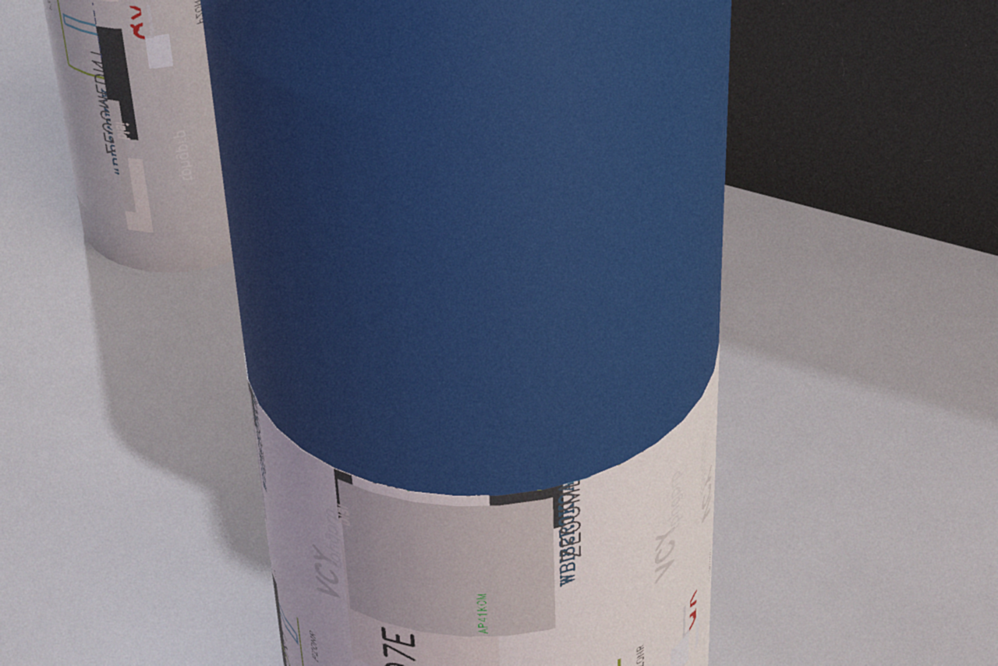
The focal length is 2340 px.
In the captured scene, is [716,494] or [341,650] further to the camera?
[716,494]

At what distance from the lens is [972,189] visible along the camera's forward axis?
2.288 feet

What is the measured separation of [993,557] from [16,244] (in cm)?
31.5

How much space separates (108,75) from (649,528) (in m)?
0.306

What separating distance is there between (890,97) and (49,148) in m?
0.274

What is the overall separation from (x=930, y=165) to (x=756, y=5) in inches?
2.78

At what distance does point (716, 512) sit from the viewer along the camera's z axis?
62.2 centimetres

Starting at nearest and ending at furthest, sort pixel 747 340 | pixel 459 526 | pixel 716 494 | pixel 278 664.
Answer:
1. pixel 459 526
2. pixel 278 664
3. pixel 716 494
4. pixel 747 340

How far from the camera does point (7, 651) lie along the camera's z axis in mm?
590

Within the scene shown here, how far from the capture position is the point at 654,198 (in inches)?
14.84

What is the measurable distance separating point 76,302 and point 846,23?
243 millimetres

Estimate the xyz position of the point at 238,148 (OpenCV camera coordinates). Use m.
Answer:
(-0.042, -0.030, 0.382)

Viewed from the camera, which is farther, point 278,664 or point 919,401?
point 919,401

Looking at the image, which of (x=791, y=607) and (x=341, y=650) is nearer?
(x=341, y=650)

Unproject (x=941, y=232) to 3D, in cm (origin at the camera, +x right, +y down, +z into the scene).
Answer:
(13.4, -3.0, 71.2)

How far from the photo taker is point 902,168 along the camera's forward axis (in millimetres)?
705

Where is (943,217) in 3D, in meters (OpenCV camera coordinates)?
(0.134, -0.035, 0.708)

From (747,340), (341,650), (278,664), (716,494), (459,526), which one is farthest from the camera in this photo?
(747,340)

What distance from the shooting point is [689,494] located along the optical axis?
1.410ft

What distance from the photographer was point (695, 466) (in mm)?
428

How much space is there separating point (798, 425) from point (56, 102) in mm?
291

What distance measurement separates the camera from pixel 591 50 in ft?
1.166

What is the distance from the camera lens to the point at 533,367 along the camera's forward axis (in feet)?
1.263
